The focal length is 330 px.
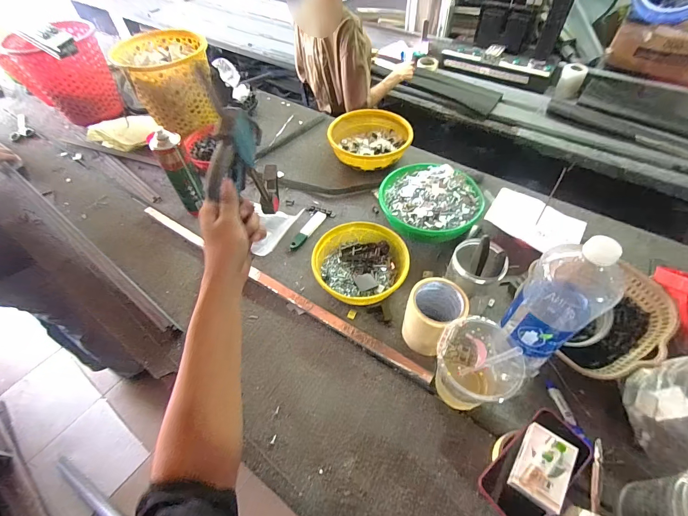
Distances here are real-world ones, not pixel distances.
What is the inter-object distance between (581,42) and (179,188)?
1.577 meters

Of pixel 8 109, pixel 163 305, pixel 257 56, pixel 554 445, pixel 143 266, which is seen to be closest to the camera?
pixel 554 445

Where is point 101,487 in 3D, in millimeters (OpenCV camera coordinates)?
(-1063, 1005, 1442)

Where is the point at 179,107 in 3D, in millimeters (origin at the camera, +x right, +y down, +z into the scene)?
(-447, -407, 892)

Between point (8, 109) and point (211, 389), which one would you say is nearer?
point (211, 389)

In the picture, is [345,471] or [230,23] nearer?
[345,471]

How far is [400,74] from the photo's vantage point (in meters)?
1.185

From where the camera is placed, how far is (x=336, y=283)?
0.661 m

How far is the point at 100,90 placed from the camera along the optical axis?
1002mm

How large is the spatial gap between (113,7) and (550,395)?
2.890 m

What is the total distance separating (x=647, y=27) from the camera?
1.142 m

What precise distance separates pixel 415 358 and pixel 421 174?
0.425m

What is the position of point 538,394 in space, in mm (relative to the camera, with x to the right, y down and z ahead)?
(320, 224, 539)

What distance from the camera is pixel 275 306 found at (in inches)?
26.18

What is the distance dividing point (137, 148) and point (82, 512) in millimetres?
1409

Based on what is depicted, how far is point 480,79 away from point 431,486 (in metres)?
1.445

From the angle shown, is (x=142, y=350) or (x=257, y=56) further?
(x=257, y=56)

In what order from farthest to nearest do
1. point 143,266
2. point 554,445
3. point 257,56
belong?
point 257,56
point 143,266
point 554,445

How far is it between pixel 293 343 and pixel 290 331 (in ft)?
0.079

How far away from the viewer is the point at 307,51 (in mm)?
1198

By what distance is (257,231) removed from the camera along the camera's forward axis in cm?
46.1

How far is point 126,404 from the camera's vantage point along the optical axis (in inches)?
60.34

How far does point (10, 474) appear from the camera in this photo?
1.335 meters
